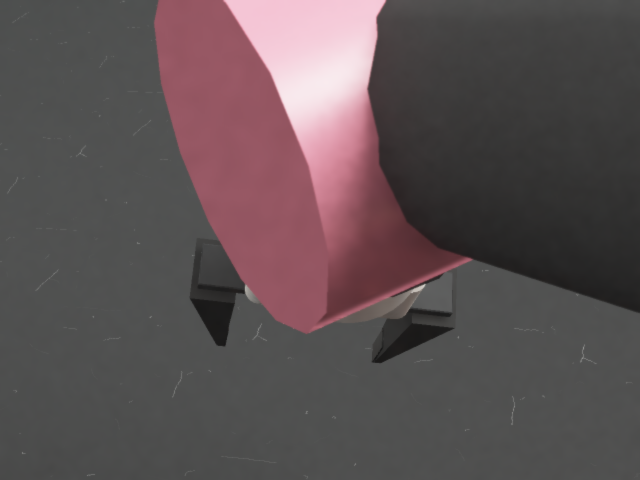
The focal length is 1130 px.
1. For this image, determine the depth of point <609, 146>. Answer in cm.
20.6
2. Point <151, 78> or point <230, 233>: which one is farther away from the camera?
point <151, 78>
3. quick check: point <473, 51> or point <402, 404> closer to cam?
point <473, 51>
